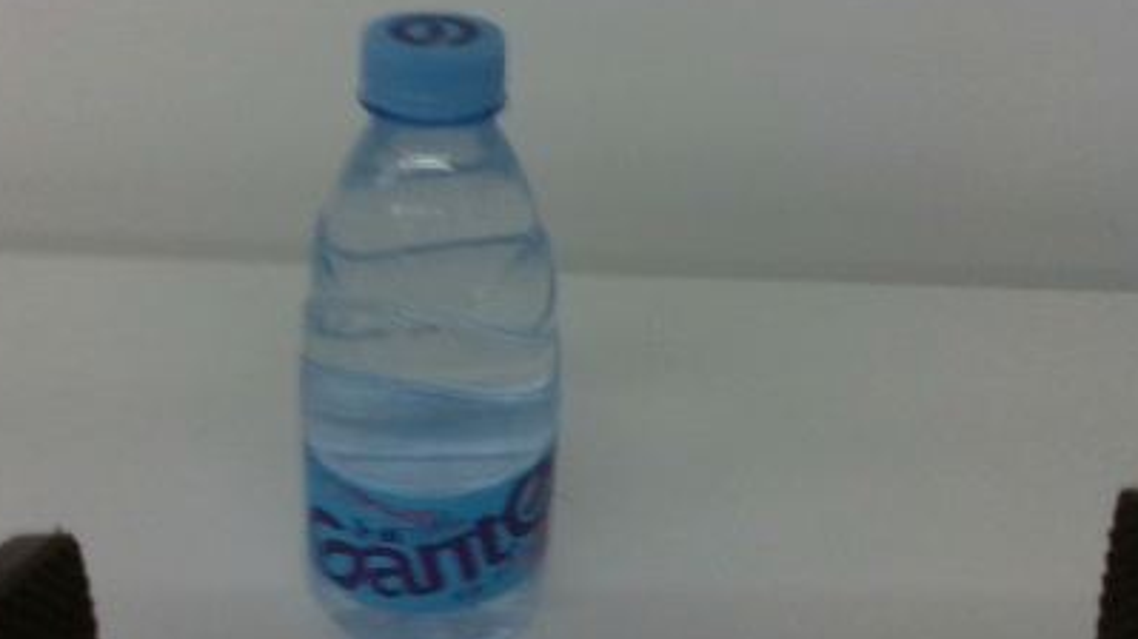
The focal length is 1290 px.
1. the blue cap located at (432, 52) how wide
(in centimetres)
My estimate is 2.8 centimetres.
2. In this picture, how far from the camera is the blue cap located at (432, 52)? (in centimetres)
25.0 centimetres from the camera.
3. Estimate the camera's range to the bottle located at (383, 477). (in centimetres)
Approximately 29.2 centimetres.
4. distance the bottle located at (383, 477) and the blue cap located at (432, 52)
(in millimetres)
approx 99 millimetres
